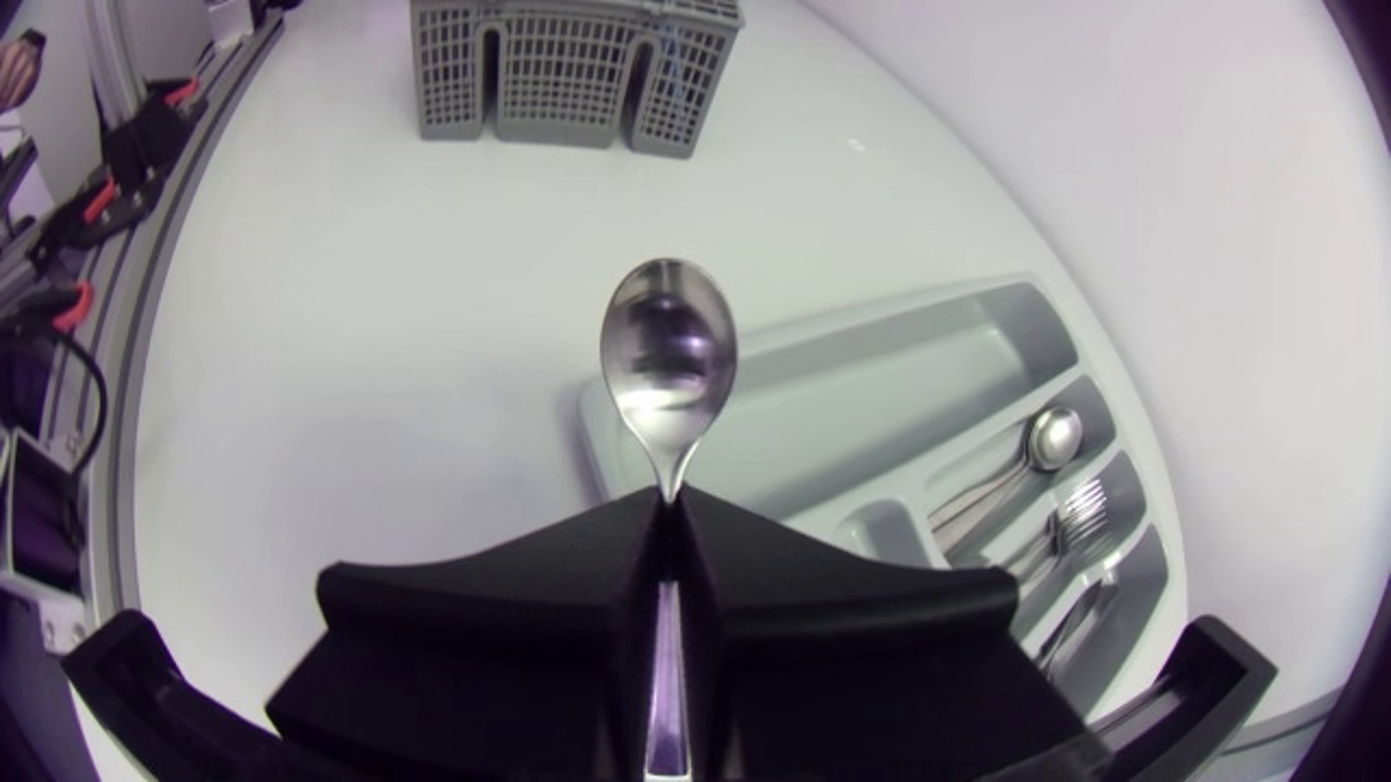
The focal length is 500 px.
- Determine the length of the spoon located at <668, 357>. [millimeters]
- ~48 millimeters.
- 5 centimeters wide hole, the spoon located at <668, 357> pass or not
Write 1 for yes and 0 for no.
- 1
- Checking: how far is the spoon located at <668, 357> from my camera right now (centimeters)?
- ~9.4 centimeters.
